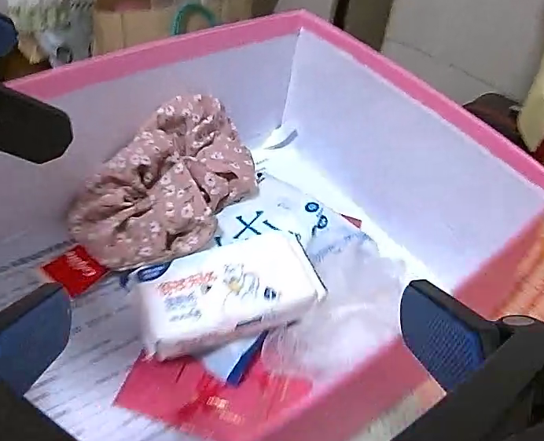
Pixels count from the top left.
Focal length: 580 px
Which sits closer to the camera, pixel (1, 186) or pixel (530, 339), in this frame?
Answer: pixel (530, 339)
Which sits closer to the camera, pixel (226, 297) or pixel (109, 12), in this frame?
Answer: pixel (226, 297)
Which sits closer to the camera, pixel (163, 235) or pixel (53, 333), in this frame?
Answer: pixel (53, 333)
